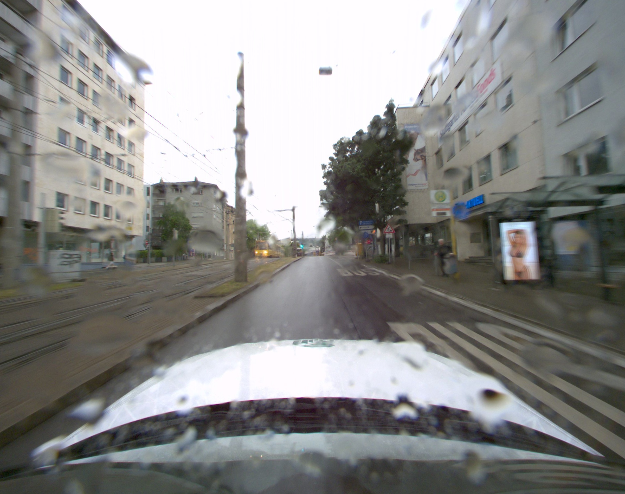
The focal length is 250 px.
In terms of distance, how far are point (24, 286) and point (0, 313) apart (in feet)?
18.9

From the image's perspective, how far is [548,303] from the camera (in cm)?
534

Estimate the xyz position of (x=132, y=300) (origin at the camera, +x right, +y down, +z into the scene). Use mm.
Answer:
(-5195, 1507, 7228)

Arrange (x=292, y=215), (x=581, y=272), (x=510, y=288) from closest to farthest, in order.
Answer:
1. (x=510, y=288)
2. (x=581, y=272)
3. (x=292, y=215)

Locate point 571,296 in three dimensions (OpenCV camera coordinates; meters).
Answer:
(6.17, 1.15, 6.10)

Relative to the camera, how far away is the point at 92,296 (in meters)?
7.93

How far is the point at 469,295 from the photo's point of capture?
6447mm

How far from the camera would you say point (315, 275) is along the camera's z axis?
41.9ft

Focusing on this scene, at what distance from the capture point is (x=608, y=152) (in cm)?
851

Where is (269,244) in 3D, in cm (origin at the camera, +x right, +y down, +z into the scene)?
(-835, -53, 4799)

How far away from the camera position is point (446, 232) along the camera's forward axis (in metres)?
20.8

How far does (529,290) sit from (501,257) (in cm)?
110

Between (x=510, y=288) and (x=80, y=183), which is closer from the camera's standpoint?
(x=510, y=288)

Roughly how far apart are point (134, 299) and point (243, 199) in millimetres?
5226

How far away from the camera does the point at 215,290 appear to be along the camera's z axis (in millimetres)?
7727

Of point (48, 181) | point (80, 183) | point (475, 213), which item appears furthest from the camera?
point (80, 183)

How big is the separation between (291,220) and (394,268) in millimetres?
25214

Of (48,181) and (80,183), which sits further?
(80,183)

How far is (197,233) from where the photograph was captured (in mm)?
57318

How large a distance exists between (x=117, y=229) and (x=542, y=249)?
113 ft

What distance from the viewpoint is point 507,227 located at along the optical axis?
24.5 ft

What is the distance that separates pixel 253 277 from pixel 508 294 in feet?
28.9
